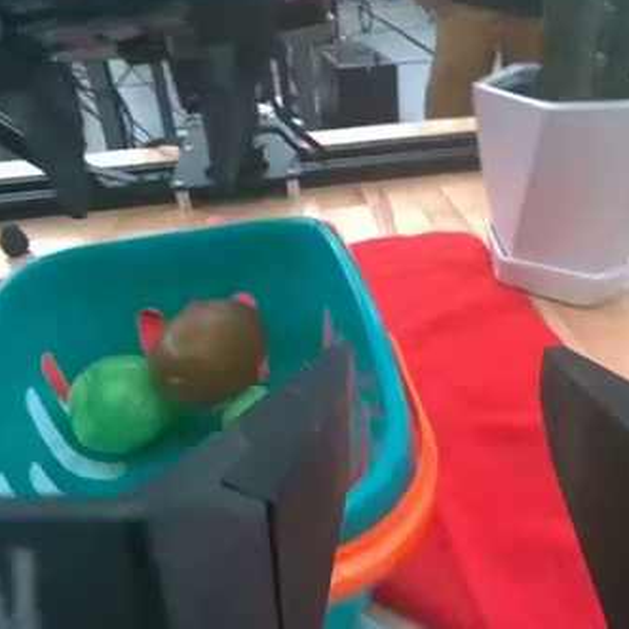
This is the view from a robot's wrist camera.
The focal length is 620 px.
1. To reach the white hexagonal pot at x=578, y=156, which way would the green ball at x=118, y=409 need to slide across the image, right or left?
right
2. Answer up or down. In the frame, which way is the white hexagonal pot at x=578, y=156 from the green ball?
up
